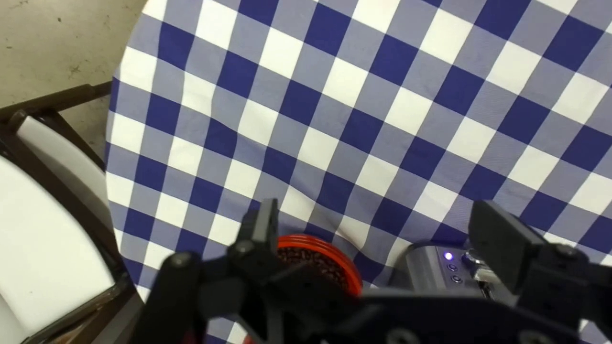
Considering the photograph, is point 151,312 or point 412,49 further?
point 412,49

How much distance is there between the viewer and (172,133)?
1.506 feet

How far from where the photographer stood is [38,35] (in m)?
1.326

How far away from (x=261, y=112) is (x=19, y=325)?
0.965m

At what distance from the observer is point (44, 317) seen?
35.07 inches

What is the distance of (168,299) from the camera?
91mm

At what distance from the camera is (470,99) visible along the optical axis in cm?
39.6

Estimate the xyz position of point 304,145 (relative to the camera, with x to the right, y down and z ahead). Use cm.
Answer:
(-0.2, -3.5, 43.9)

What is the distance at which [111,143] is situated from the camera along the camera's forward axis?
0.480 m

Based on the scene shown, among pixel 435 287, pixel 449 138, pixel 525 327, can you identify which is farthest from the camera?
pixel 449 138

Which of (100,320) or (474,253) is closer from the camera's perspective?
(474,253)

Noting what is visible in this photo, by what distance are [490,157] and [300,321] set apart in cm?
39.3

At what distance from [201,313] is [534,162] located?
16.87 inches

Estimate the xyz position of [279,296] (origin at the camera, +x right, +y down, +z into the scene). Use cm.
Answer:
(-0.7, 3.2, 9.1)

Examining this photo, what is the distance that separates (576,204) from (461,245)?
13.9 centimetres

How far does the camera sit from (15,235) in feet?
2.640

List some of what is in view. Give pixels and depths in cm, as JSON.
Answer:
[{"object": "lit bluish light", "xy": [449, 256], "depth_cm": 42.2}]

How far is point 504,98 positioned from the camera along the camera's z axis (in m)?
0.390
